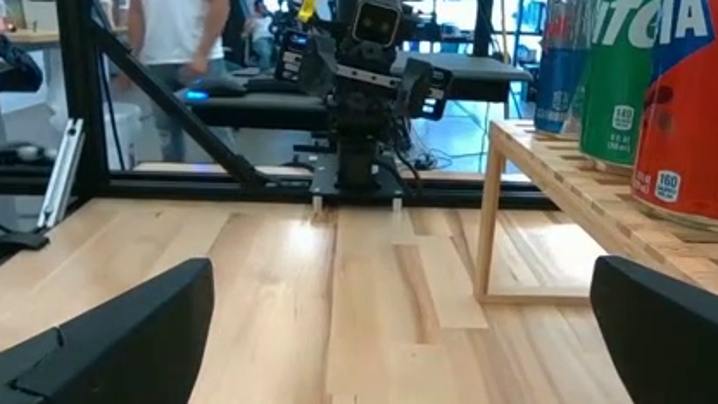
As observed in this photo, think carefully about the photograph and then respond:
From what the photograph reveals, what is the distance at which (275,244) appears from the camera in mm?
635

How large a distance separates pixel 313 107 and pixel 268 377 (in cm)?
83.5

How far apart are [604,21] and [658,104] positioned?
0.09m

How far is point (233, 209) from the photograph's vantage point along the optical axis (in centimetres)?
73.4

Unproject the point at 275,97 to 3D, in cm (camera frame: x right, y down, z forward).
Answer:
(-18.4, -22.9, 122.7)

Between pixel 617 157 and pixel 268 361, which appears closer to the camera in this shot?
pixel 617 157

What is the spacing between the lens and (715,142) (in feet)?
0.74

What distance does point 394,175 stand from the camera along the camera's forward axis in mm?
777

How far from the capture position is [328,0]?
2.210 feet

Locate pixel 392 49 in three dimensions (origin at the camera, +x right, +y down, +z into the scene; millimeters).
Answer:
(35, -162, 594)

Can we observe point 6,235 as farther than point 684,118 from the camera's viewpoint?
Yes

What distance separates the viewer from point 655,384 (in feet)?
0.29

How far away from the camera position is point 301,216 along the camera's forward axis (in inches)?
28.40

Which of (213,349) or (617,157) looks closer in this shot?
(617,157)

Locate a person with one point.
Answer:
[171, 6]

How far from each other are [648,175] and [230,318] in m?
0.35

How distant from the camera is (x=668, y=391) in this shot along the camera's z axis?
0.284ft

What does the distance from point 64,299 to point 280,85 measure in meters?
0.85
